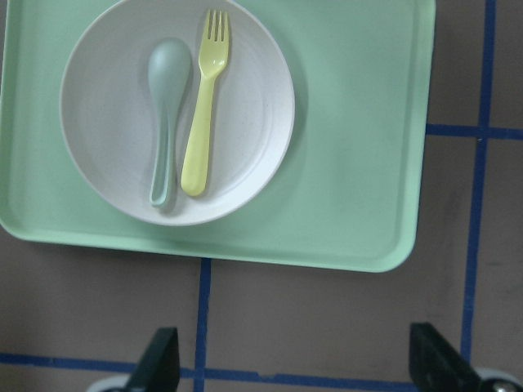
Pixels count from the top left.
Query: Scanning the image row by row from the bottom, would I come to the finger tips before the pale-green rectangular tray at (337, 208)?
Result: yes
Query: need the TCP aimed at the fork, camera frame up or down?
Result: up
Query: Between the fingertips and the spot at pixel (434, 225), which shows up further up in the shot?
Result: the spot at pixel (434, 225)
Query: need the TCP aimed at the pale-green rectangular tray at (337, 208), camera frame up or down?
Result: up
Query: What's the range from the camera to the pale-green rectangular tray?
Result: 0.34 m
